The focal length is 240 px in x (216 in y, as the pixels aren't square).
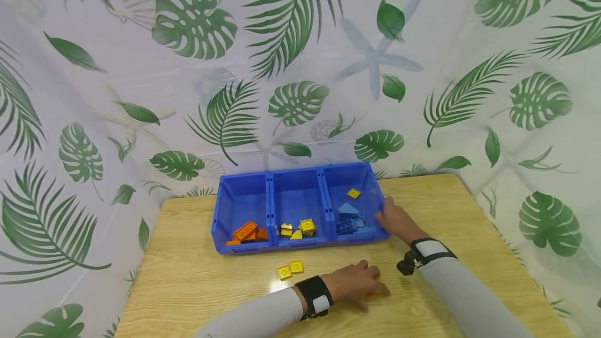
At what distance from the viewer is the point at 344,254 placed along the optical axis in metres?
0.658

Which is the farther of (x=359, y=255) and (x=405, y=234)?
(x=359, y=255)

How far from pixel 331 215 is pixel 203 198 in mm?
461

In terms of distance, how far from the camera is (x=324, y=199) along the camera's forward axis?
2.164ft

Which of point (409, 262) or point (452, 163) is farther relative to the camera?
point (452, 163)

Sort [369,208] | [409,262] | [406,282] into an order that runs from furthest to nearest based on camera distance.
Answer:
[369,208], [406,282], [409,262]

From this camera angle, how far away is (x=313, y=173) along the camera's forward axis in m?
0.799

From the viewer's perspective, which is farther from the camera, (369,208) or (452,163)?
(452,163)

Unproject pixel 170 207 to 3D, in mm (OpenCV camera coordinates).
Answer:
(-411, 147, 817)

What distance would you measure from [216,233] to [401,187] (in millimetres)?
593

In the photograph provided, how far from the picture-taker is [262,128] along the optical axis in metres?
0.623

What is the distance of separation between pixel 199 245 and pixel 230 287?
17.4 centimetres

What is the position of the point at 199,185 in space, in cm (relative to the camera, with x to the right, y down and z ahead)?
(-30.6, 6.2, 79.8)

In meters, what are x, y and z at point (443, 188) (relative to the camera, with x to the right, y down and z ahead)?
(0.488, 0.072, 0.782)

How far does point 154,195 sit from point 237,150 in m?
0.361

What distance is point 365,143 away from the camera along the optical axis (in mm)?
699

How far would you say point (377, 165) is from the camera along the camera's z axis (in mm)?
782

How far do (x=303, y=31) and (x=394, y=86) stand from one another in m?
0.246

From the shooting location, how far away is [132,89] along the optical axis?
0.516 m

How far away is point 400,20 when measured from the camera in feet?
1.463

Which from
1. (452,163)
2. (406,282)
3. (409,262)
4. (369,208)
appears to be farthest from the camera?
(452,163)

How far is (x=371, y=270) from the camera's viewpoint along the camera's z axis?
56.7 centimetres

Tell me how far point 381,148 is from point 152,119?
0.617m
